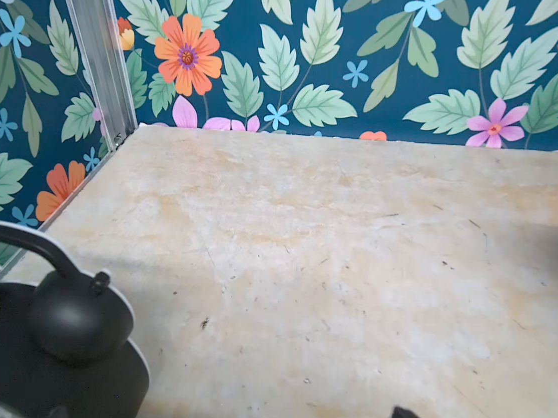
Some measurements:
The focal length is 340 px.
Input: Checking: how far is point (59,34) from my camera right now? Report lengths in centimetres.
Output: 35.4 centimetres from the camera.
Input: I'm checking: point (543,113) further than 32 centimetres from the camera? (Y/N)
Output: Y
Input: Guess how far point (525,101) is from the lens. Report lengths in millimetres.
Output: Around 419 millimetres.
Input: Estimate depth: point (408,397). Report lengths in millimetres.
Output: Depth: 192 millimetres.
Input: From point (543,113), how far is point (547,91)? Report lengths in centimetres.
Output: approx 2.3 centimetres
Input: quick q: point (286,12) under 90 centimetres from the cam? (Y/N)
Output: Y
